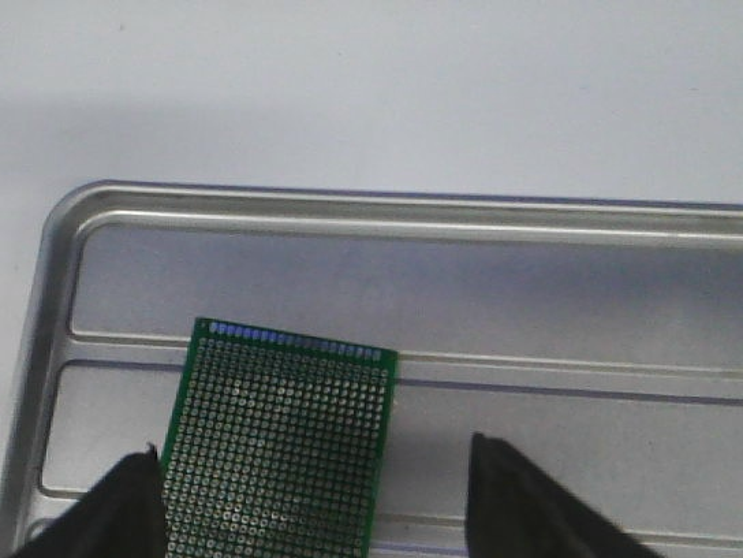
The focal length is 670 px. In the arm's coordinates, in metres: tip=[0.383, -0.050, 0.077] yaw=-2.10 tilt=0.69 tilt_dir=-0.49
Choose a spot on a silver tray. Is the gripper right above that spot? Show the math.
Silver tray: at (571, 328)
Where the gripper would land: (326, 514)
Gap right in the picture ~ 0.072 m
Gap up in the picture ~ 0.050 m
Picture right, in the arm's axes = (cos(yaw), sin(yaw)) = (cos(-2.10), sin(-2.10)) = (-0.505, -0.863)
Picture up, in the arm's axes = (-sin(yaw), cos(yaw)) = (0.863, -0.505)
Move = gap right * picture right + gap up * picture up = 0.072 * (-0.505, -0.863) + 0.050 * (0.863, -0.505) = (0.007, -0.087) m
Target = tip + move = (0.383, -0.050) + (0.007, -0.087) = (0.390, -0.137) m
Distance to move = sqrt(0.007**2 + (-0.087)**2) = 0.087 m
Lined up (within 0.02 m)? 0.087 >= 0.02, so no
